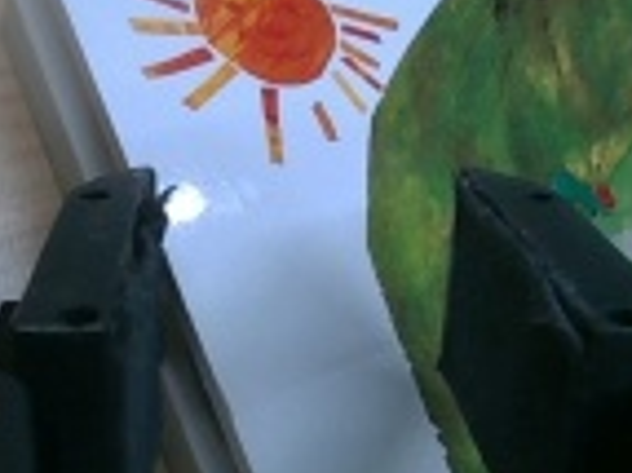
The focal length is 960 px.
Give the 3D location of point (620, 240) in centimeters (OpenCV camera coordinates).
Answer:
(4.4, 0.0, 14.5)

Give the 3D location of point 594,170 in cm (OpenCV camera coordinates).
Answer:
(4.3, -1.0, 15.5)

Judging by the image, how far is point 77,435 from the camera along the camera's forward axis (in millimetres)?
72

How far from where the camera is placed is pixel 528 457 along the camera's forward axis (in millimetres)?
82

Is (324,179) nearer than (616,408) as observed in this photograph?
No

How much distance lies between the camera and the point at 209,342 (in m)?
0.099

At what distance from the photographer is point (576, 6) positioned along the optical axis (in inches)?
6.89

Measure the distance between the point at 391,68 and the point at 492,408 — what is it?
0.223 feet

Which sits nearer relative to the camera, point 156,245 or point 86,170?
point 156,245

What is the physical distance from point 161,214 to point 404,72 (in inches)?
2.36

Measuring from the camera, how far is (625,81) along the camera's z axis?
17.2 cm

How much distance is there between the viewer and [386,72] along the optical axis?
0.469ft

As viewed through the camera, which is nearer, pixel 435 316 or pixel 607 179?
pixel 435 316

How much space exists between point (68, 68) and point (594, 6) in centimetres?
9.8

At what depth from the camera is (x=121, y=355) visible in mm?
72

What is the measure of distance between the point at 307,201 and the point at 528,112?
5.4 cm

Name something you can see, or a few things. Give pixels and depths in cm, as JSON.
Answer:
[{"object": "book", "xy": [603, 81], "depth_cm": 16.9}]

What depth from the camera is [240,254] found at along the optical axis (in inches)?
4.13
